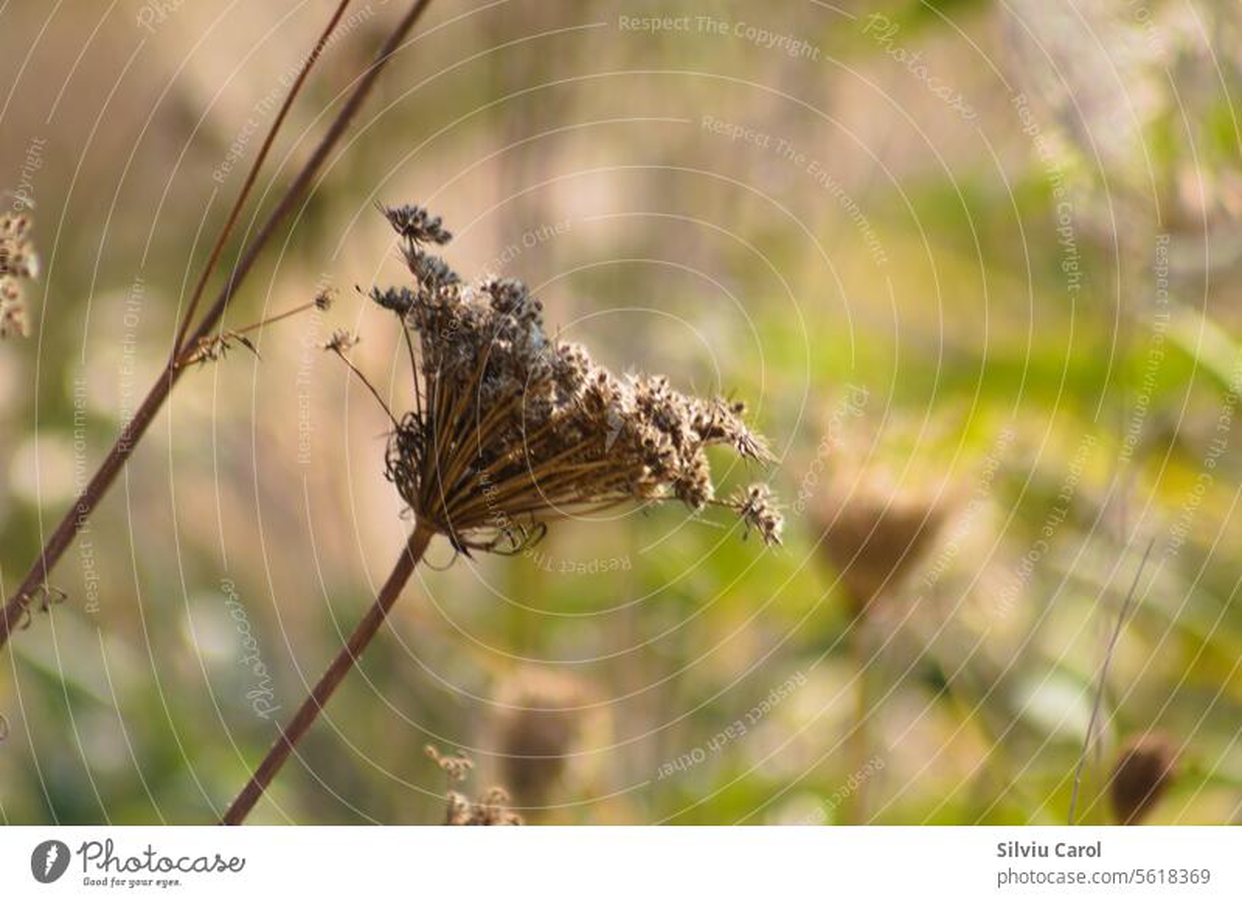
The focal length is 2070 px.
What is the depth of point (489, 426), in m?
0.261
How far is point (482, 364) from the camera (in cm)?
25.9
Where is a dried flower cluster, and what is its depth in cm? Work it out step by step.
Pixel: (536, 415)
Opposite edges: (371, 297), (778, 539)
Size in pixels = sqrt((778 - 371)^2 + (539 - 297)^2) = 474 px
Actual size ≈ 6.0 cm
Depth = focal length * actual size / size in pixels = 2070 * 6.0 / 474 = 26.2 cm
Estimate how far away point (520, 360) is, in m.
0.260
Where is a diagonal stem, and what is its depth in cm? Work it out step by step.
Pixel: (329, 679)
Opposite edges: (230, 825), (429, 530)
Size in pixels = sqrt((429 - 230)^2 + (825 - 530)^2) = 356 px
Actual size ≈ 4.5 cm
Depth = focal length * actual size / size in pixels = 2070 * 4.5 / 356 = 26.2 cm
